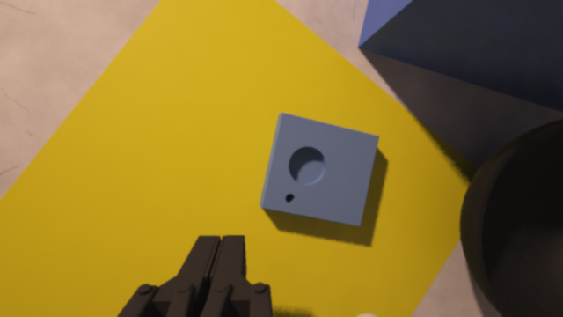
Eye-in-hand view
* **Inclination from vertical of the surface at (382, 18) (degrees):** 0
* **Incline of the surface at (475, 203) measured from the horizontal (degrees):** 73
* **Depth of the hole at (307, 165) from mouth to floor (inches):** 0.3
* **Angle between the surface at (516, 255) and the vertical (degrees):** 83
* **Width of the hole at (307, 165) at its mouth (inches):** 1.0
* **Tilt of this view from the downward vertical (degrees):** 9
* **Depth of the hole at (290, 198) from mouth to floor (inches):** 0.3
